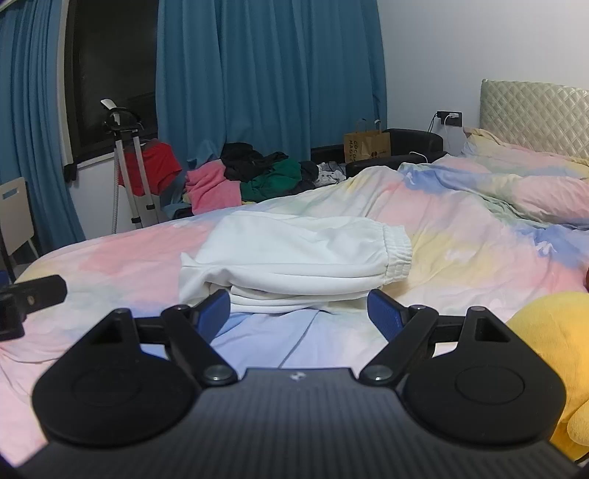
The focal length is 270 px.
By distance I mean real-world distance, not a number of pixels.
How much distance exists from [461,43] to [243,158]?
149.5 centimetres

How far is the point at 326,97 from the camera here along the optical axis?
71.74 inches

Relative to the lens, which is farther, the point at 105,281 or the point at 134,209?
the point at 134,209

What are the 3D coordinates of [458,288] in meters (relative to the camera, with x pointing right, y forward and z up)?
(0.278, 0.422, -0.102)

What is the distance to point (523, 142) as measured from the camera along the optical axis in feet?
2.86

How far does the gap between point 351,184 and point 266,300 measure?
594 mm

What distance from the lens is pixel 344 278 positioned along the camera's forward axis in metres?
0.38

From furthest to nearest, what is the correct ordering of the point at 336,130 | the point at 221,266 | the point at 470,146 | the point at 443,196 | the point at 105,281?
the point at 336,130, the point at 470,146, the point at 443,196, the point at 105,281, the point at 221,266

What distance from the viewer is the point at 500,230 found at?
55.9 cm

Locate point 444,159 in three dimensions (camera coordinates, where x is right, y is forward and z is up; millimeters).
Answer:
(620, 1046, 307)

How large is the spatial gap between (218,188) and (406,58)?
5.142 ft

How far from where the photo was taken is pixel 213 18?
1325 mm

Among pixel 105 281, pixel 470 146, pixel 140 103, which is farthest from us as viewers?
pixel 140 103

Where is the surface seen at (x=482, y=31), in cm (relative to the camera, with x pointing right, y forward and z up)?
(98.3, 94.3, 107.7)

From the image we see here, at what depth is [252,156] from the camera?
1.56 m

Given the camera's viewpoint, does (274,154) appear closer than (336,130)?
Yes

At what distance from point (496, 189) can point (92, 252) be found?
117.6 centimetres

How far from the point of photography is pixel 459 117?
1.33 meters

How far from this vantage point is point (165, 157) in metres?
1.31

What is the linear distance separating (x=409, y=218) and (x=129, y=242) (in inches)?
29.23

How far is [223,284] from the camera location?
0.41 metres

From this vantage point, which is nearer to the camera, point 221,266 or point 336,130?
point 221,266

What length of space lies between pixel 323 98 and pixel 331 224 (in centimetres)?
159.3
